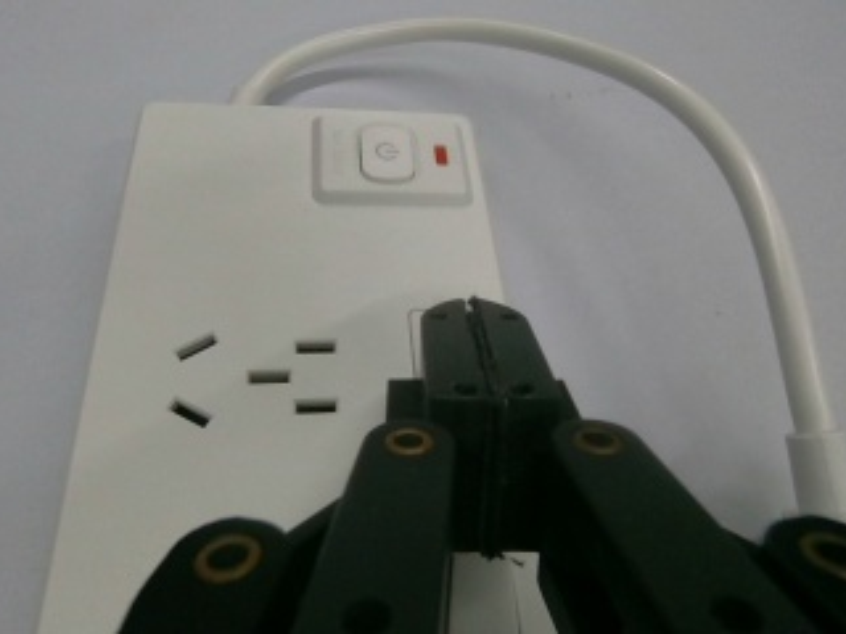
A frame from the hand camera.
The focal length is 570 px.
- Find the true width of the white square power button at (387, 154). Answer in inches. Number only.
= 1.5
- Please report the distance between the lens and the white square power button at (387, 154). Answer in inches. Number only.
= 5.5
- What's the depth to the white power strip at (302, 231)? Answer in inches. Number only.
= 5.1
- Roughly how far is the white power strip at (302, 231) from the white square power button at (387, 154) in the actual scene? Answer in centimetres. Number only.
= 3.0
